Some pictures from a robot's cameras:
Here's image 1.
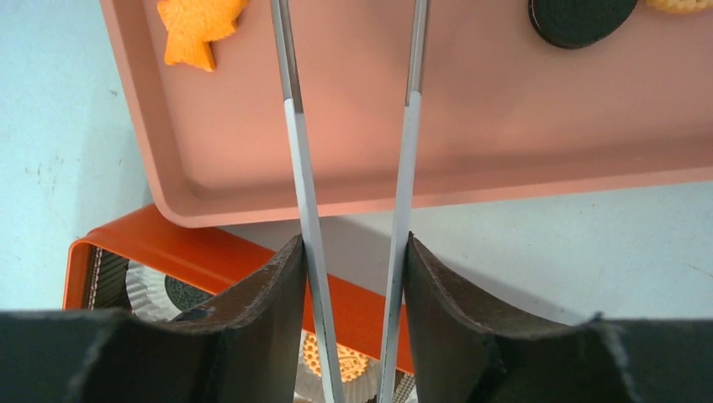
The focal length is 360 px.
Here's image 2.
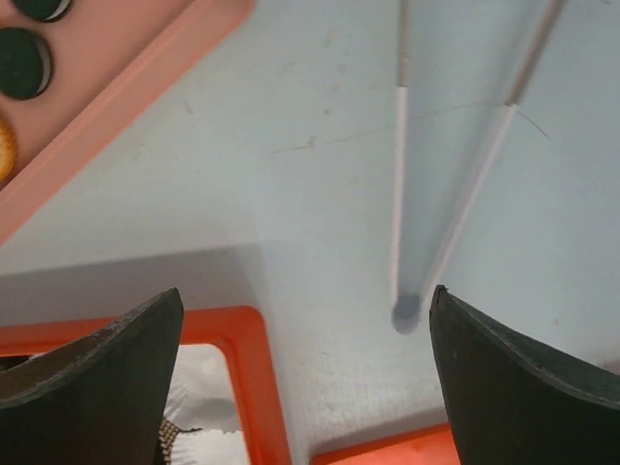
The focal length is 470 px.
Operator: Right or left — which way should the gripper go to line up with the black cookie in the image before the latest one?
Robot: Right.
